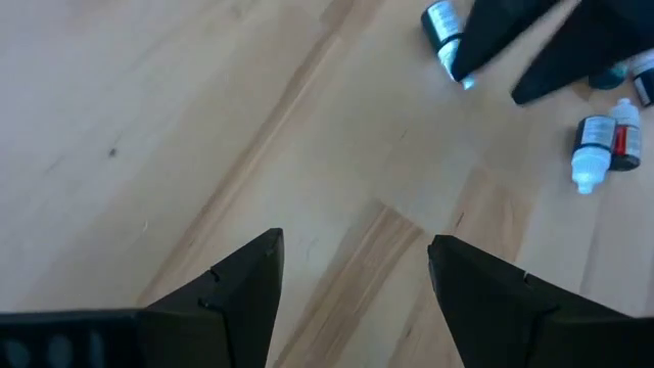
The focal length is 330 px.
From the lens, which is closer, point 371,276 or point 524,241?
point 371,276

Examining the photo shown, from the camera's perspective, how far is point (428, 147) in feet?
0.561

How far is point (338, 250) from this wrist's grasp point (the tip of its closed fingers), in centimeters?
3.7

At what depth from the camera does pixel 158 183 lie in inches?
5.13

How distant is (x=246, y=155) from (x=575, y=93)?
0.705ft

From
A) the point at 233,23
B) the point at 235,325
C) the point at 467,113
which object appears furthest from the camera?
the point at 467,113

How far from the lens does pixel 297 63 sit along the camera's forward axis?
6.30 inches

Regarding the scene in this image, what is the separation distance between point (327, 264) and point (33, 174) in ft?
0.380

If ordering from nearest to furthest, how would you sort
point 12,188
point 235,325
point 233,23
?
point 235,325, point 12,188, point 233,23

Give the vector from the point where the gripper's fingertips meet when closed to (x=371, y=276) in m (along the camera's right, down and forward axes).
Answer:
(0.008, 0.020, 0.037)

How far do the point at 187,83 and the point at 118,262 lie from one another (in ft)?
0.254

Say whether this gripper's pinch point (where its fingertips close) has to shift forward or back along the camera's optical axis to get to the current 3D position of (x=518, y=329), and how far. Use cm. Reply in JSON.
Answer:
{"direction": "back", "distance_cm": 4.4}

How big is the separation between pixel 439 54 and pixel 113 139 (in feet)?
0.533

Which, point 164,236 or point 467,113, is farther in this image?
point 467,113

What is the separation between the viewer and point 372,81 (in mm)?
170

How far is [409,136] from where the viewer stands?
0.169m

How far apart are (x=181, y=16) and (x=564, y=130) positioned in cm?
22.4

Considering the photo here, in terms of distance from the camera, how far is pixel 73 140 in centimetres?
12.5

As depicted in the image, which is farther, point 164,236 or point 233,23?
point 233,23

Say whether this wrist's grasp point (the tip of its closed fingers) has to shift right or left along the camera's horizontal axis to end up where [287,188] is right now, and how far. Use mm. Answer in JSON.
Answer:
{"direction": "left", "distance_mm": 29}

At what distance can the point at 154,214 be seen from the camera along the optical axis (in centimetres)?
12.7

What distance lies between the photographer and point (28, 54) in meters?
0.127

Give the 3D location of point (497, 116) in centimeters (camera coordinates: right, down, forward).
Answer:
(9.6, -4.1, 19.0)

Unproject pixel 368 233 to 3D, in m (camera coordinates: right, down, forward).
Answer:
(0.018, 0.021, 0.151)

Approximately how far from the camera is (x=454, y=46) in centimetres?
17.2

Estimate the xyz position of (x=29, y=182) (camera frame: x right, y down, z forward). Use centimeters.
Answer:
(-10.8, -0.2, 11.8)

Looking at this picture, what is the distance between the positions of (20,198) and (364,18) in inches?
6.75
